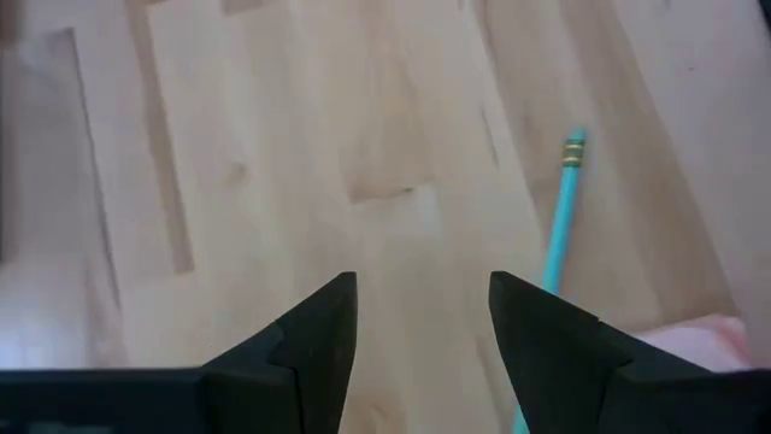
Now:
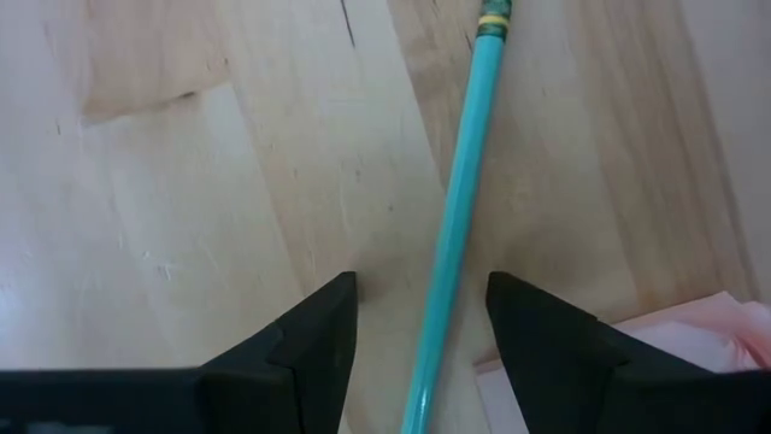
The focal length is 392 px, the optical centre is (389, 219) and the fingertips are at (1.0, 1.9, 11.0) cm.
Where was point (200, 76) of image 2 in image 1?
[416, 176]
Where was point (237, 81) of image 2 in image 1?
[436, 184]
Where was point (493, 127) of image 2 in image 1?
[574, 222]
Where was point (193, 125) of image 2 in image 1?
[412, 212]
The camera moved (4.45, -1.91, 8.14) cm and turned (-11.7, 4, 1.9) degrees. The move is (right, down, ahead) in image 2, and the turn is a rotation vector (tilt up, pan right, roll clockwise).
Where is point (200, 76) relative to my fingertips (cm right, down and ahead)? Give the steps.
In image 1: (416, 176)
Lens distortion: small
Corrected for the turn = (416, 176) rotated by (11.7, -4, -1.9) degrees = (386, 92)
Shift in x = 386 - 200 = 186 px
Pixels from centre = 386 - 389 = -3 px
Depth = (focal length · move right - pixels from centre · move ahead) / shift = (392 · 4.45 - (-3) · 8.14) / 186 = (1744.4 - (-24.42)) / 186 = 1768.82 / 186 = 9.5 cm
Right of the camera = (x - centre x) · depth / focal length = (200 - 389) · 9.5 / 392 = -4.6 cm
Down from the camera = (y - centre y) · depth / focal length = (76 - 219) · 9.5 / 392 = -3.5 cm
From the fingertips = (right, down, depth) - fingertips = (-4.6, -3.5, 9.5) - (1.0, 1.9, 11.0) = (-5.6, -5.4, -1.5) cm
Would the fingertips close on that exact spot? no
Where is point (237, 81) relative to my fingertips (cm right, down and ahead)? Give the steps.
In image 1: (436, 184)
Lens distortion: small
Corrected for the turn = (436, 184) rotated by (11.7, -4, -1.9) degrees = (407, 100)
Shift in x = 407 - 237 = 170 px
Pixels from centre = 407 - 389 = 18 px
Depth = (focal length · move right - pixels from centre · move ahead) / shift = (392 · 4.45 - 18 · 8.14) / 170 = (1744.4 - 146.52) / 170 = 1597.88 / 170 = 9.4 cm
Right of the camera = (x - centre x) · depth / focal length = (237 - 389) · 9.4 / 392 = -3.6 cm
Down from the camera = (y - centre y) · depth / focal length = (81 - 219) · 9.4 / 392 = -3.3 cm
From the fingertips = (right, down, depth) - fingertips = (-3.6, -3.3, 9.4) - (1.0, 1.9, 11.0) = (-4.6, -5.2, -1.6) cm
Would the fingertips close on that exact spot? no
